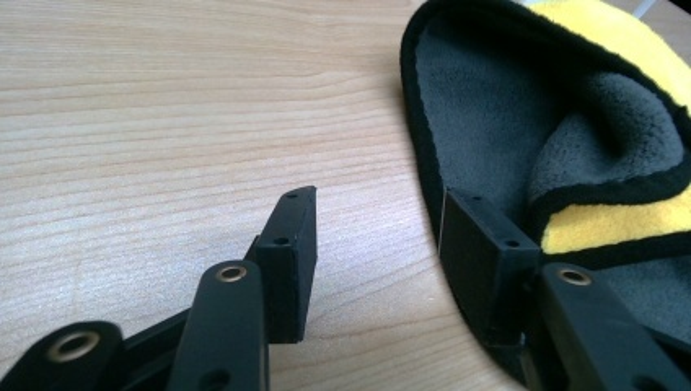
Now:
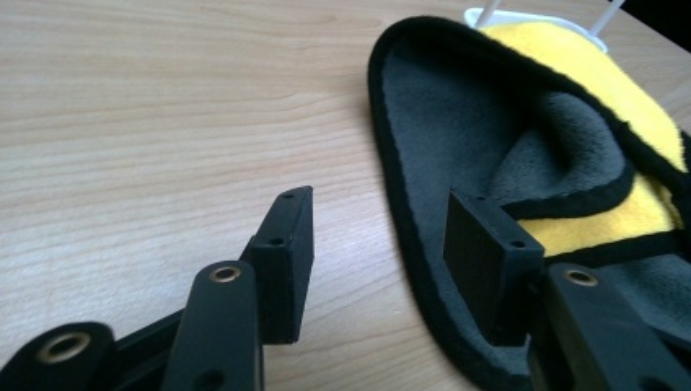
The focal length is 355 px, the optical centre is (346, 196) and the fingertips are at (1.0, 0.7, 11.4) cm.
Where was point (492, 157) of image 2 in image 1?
[530, 142]
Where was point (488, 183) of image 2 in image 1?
[528, 168]
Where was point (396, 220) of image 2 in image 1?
[429, 204]
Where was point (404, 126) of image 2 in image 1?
[438, 107]
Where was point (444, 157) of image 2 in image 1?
[478, 141]
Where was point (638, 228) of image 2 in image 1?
[689, 222]
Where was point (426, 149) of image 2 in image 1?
[459, 132]
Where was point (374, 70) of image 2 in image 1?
[407, 48]
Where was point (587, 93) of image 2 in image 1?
[642, 74]
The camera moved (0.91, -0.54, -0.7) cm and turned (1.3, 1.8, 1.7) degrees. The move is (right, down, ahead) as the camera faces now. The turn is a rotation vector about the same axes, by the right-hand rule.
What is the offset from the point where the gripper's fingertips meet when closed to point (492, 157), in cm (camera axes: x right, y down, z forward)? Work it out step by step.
In image 1: (530, 142)
Lens distortion: small
Corrected for the turn = (530, 142) rotated by (-1.3, -1.8, -1.7) degrees = (514, 146)
Disparity in x = 514 - 492 = 22 px
Pixels from centre = 514 - 346 = 168 px
Depth = (focal length · move right - pixels from centre · move ahead) / disparity = (355 · 0.91 - 168 · (-0.7)) / 22 = (323.05 - (-117.6)) / 22 = 440.65 / 22 = 20.0 cm
Right of the camera = (x - centre x) · depth / focal length = (492 - 346) · 20.0 / 355 = 8.2 cm
Down from the camera = (y - centre y) · depth / focal length = (157 - 196) · 20.0 / 355 = -2.2 cm
Offset = (right, down, depth) - fingertips = (8.2, -2.2, 20.0) - (1.0, 0.7, 11.4) = (7.2, -2.9, 8.6) cm
Would closing now pinch that exact spot? no
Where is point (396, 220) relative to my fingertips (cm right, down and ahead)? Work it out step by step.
In image 1: (429, 204)
Lens distortion: small
Corrected for the turn = (429, 204) rotated by (-1.3, -1.8, -1.7) degrees = (418, 210)
Disparity in x = 418 - 396 = 22 px
Pixels from centre = 418 - 346 = 72 px
Depth = (focal length · move right - pixels from centre · move ahead) / disparity = (355 · 0.91 - 72 · (-0.7)) / 22 = (323.05 - (-50.4)) / 22 = 373.45 / 22 = 17.0 cm
Right of the camera = (x - centre x) · depth / focal length = (396 - 346) · 17.0 / 355 = 2.4 cm
Down from the camera = (y - centre y) · depth / focal length = (220 - 196) · 17.0 / 355 = 1.1 cm
Offset = (right, down, depth) - fingertips = (2.4, 1.1, 17.0) - (1.0, 0.7, 11.4) = (1.4, 0.4, 5.6) cm
Would closing now pinch that exact spot? no
